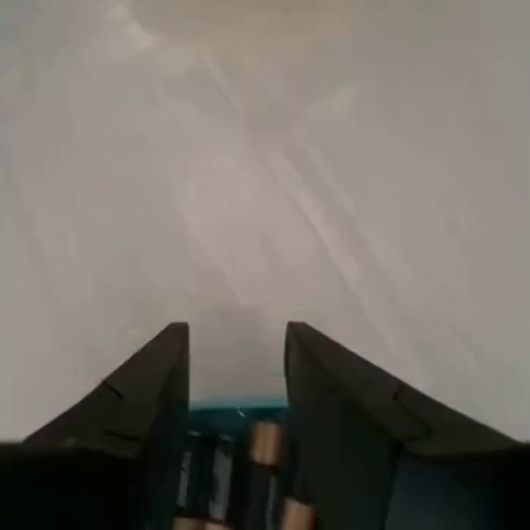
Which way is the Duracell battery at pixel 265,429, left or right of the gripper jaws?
Right

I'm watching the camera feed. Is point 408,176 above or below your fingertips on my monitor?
Above

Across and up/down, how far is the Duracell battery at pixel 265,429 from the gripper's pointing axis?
1.7 cm right, 7.5 cm down

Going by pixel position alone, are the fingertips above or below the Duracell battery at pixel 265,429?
Above

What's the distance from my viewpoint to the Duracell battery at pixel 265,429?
19.4 cm

